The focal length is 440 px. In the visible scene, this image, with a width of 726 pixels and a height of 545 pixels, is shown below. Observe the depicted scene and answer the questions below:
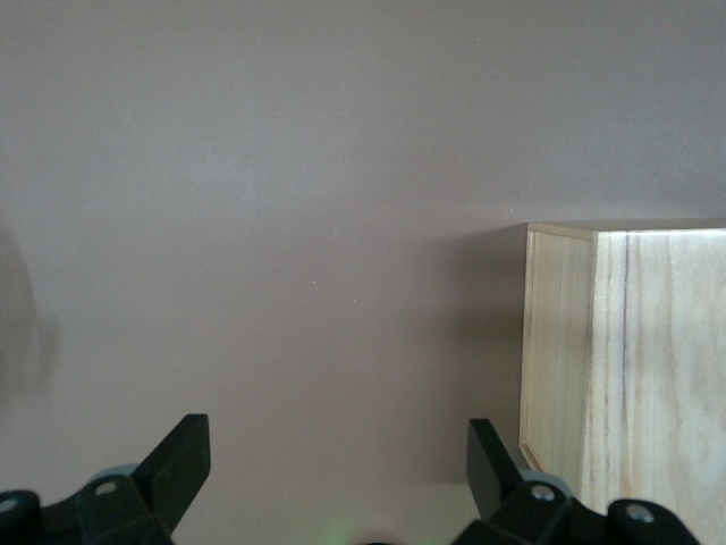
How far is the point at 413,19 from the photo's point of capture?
0.60 metres

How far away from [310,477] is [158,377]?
292 millimetres

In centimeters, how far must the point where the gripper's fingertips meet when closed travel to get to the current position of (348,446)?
57.4

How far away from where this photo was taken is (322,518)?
0.72 m

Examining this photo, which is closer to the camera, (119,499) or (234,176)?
(119,499)

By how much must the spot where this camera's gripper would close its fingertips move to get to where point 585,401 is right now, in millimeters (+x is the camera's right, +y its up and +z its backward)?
(237, -66, -287)

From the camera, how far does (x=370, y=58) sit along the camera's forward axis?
613 millimetres

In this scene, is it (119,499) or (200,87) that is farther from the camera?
(200,87)

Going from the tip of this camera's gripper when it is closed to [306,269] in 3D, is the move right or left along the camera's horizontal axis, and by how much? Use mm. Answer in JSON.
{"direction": "left", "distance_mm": 79}

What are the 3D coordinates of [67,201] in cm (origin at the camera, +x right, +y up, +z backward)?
(-45.5, 11.5, -66.3)

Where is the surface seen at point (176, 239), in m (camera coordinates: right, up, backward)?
(-0.288, 0.058, -0.664)

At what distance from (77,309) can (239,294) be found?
0.26 metres

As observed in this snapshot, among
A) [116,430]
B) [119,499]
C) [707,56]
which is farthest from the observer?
[116,430]

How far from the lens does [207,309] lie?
0.68 m

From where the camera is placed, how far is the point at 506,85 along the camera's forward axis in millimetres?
610

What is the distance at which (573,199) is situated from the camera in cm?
62.7

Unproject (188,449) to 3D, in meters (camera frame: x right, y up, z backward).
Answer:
(-0.054, -0.052, -0.133)

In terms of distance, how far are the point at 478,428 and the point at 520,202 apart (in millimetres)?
530

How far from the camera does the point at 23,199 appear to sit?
2.185 feet

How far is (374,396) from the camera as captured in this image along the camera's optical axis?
68.5 cm

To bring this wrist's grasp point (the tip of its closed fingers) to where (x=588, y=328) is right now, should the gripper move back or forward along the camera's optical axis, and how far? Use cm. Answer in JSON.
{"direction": "forward", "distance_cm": 28.3}

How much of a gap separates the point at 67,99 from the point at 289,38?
0.34 metres

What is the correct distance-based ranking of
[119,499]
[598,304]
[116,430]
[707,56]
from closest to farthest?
[119,499] < [598,304] < [707,56] < [116,430]

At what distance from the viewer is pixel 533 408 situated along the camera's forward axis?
0.62m

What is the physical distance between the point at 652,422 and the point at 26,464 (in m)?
0.93

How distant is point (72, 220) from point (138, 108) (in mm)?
202

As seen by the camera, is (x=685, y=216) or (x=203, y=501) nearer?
(x=685, y=216)
